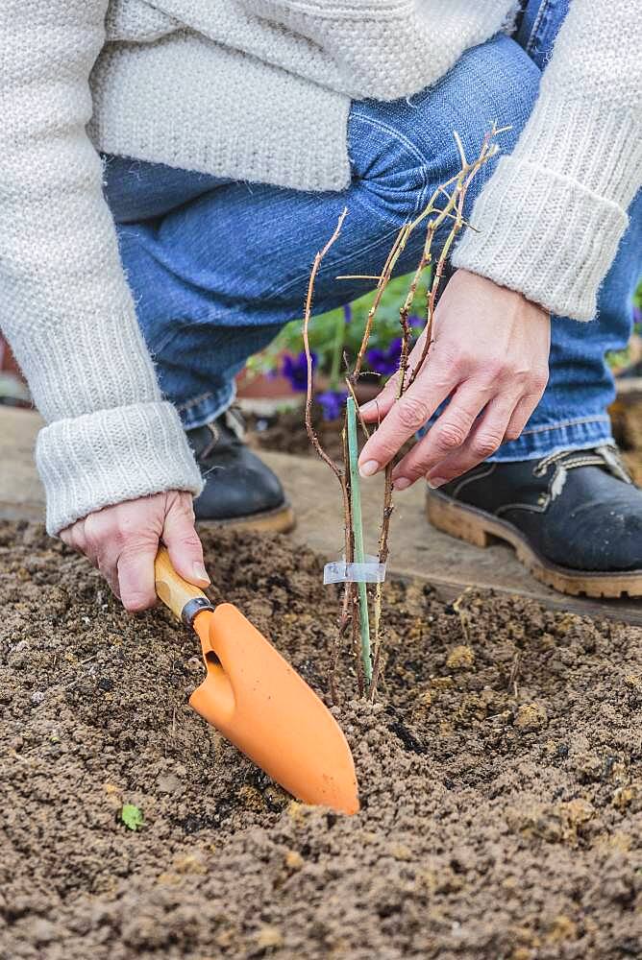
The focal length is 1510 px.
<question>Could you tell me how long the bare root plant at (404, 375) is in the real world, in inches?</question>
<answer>16.5</answer>
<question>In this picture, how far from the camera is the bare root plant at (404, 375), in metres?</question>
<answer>1.068</answer>
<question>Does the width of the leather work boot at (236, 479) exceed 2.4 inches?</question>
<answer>yep</answer>
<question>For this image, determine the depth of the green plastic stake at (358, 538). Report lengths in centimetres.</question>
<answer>108.4</answer>
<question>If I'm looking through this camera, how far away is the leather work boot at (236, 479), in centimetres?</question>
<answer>149.8</answer>
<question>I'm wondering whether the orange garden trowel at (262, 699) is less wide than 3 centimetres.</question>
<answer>nope</answer>
